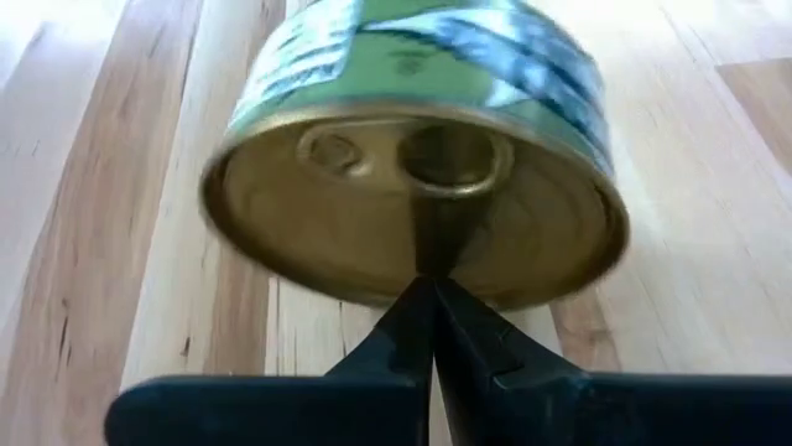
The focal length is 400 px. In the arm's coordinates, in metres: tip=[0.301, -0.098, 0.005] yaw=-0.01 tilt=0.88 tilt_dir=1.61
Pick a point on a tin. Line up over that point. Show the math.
Tin: pixel (411, 162)
Going straight down, the gripper lands at: (434, 316)
Error right in the image ≈ -0.005 m
Error up in the image ≈ 0.022 m
Image right, in the arm's axes = (cos(yaw), sin(yaw)) = (cos(-0.01), sin(-0.01)) = (1.000, -0.010)
Image up, in the arm's axes = (-sin(yaw), cos(yaw)) = (0.010, 1.000)
Move = error right * image right + error up * image up = -0.005 * (1.000, -0.010) + 0.022 * (0.010, 1.000) = (-0.005, 0.022) m
Target = tip + move = (0.301, -0.098) + (-0.005, 0.022) = (0.296, -0.076) m
Length of the move = sqrt((-0.005)^2 + 0.022^2) = 0.023 m
Lined up before moving (within 0.02 m)? 0.023 >= 0.02, so no
